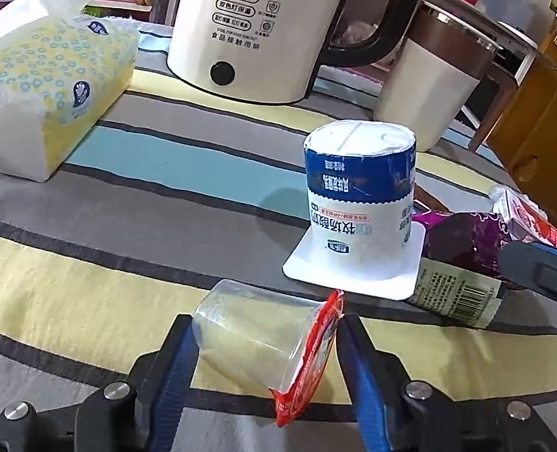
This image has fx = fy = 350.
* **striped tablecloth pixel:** (15, 259)
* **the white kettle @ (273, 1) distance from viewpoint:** 23 centimeters
